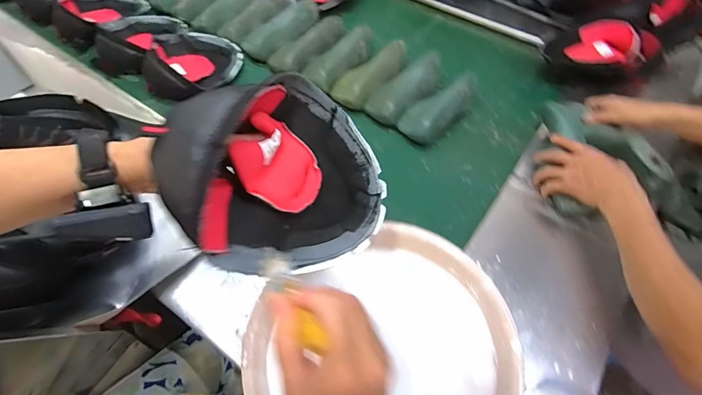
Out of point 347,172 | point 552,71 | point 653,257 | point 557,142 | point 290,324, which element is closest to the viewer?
point 290,324

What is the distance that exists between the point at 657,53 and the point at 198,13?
115.6cm

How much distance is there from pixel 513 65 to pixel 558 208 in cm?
49.4

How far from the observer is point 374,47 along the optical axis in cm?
97.4

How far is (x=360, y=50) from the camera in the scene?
3.033 feet

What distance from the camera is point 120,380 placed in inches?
22.20

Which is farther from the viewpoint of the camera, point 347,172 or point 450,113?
point 450,113

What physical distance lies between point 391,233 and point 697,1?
101.1 centimetres

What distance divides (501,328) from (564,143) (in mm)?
406

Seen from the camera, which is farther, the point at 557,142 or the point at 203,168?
the point at 557,142

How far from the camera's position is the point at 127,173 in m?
0.335

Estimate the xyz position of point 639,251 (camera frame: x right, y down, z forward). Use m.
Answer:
(0.396, 0.074, 0.517)

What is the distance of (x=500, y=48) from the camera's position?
1038 millimetres

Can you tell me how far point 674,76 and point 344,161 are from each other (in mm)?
1130

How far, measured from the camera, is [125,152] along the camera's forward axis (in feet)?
1.094

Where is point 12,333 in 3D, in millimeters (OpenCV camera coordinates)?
(-360, 144, 400)

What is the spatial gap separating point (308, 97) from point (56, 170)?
0.747 ft

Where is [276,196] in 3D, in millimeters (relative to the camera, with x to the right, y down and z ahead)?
(-74, -1, 370)

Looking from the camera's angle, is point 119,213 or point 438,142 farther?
point 438,142

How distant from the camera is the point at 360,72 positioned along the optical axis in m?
0.887

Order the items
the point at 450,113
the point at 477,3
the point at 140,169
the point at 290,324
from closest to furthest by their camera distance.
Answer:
the point at 290,324
the point at 140,169
the point at 450,113
the point at 477,3

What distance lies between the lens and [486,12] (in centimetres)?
111.3

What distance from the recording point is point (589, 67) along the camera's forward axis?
0.901 metres
